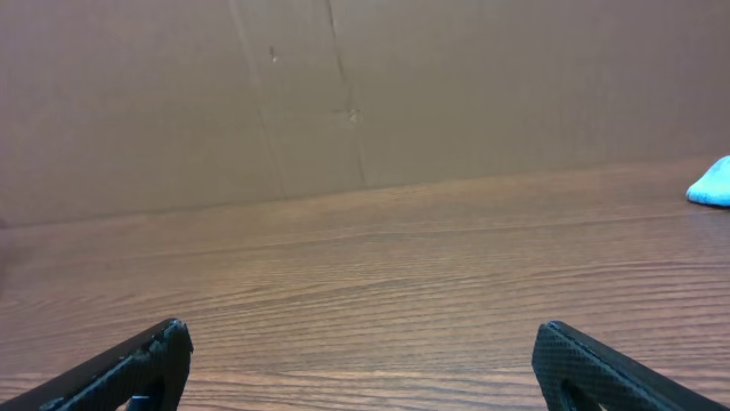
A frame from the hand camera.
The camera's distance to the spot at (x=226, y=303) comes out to 424 mm.
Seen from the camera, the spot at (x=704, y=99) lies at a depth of 511 mm.
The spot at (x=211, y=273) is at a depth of 488 mm.
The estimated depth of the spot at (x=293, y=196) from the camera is 670 mm.
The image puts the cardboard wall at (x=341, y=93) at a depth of 575 mm.
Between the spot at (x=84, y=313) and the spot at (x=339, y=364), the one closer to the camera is the spot at (x=339, y=364).
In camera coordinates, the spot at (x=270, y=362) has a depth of 333 mm.
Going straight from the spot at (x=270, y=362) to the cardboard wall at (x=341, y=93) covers 401 mm.
